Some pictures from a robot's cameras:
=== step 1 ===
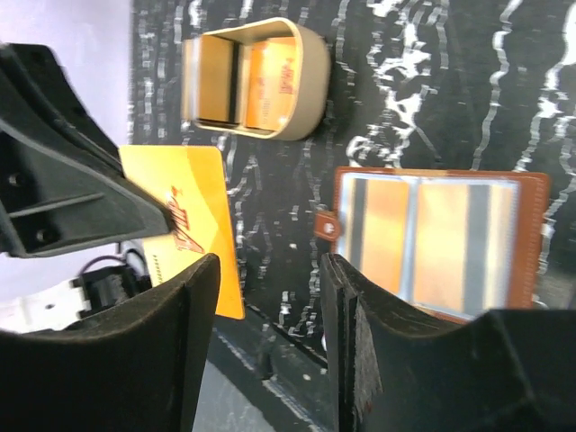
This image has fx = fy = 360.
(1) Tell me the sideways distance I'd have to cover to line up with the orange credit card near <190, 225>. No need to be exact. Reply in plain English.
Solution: 36 mm to the left, roughly.
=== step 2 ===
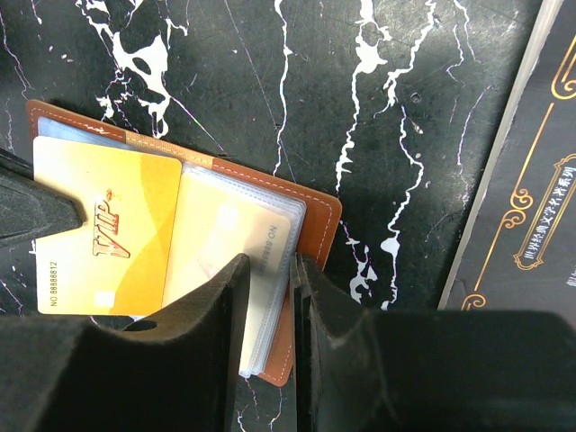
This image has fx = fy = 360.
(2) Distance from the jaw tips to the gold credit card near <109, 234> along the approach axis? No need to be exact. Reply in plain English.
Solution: Approx. 12 mm.
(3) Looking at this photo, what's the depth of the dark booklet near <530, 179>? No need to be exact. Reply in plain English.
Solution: It's 105 mm away.
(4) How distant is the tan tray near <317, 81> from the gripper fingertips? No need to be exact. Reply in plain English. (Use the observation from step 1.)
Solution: I estimate 201 mm.
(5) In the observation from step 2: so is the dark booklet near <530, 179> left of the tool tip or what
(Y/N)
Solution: N.
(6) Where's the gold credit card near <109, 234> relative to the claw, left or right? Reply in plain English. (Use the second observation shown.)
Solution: Easy: left.
